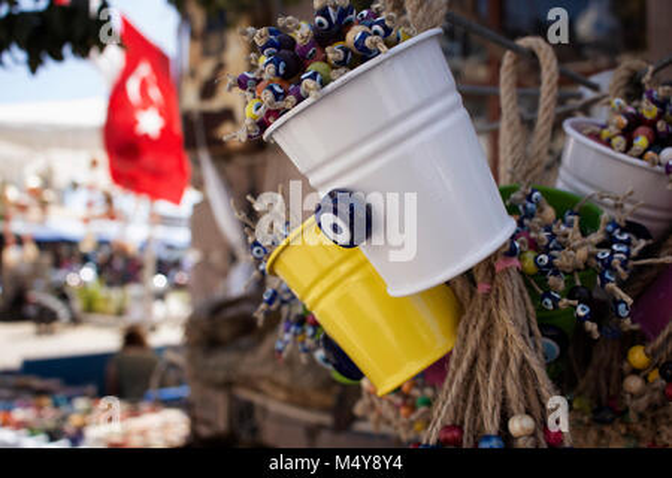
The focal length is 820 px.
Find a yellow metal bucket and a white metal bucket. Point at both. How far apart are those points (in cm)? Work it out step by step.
Yellow metal bucket: at (366, 308), depth: about 43.2 cm
White metal bucket: at (405, 157), depth: about 38.5 cm
Difference across the image: about 7.7 cm
Depth difference = 43.2 - 38.5 = 4.7 cm
Distance = sqrt(difference across the image^2 + depth difference^2) = sqrt(7.7^2 + 4.7^2) = 9.0 cm
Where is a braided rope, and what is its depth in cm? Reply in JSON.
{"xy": [511, 117], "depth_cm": 47.0}
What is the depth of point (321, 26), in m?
0.388
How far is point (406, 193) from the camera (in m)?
0.387
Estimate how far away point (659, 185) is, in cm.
46.6
